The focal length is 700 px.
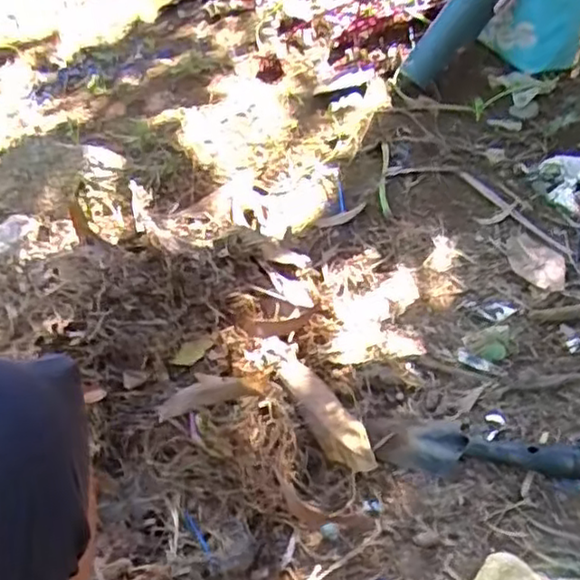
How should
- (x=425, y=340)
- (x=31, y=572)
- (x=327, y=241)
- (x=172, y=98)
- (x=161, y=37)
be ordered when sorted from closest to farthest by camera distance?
1. (x=31, y=572)
2. (x=425, y=340)
3. (x=327, y=241)
4. (x=172, y=98)
5. (x=161, y=37)

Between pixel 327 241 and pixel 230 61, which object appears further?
pixel 230 61

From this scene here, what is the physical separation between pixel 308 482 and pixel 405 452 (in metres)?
0.11

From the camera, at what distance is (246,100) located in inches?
46.14

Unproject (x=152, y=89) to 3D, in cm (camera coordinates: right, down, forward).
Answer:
(-24.8, -36.3, 125.1)

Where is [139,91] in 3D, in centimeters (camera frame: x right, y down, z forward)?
(-27.1, -35.8, 125.2)

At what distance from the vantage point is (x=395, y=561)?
2.283 ft

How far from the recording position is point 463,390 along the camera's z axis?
2.646 feet

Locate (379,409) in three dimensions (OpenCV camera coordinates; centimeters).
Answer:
(10.3, 13.7, 80.7)

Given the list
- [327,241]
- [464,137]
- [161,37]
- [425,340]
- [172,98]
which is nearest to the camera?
[425,340]

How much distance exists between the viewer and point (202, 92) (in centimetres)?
120.6

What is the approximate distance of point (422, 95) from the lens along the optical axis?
45.17 inches

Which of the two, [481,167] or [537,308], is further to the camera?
[481,167]

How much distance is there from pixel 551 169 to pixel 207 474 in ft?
2.19

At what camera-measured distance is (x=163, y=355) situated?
2.330 ft

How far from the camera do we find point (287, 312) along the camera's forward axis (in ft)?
2.74

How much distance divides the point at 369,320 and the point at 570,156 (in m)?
0.41

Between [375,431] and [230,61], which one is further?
[230,61]

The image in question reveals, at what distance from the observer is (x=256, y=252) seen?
0.85m

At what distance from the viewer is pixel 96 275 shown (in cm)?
74.4

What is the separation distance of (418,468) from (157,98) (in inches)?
31.76

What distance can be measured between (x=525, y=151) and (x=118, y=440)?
0.73 m

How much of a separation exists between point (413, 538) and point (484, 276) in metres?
0.37
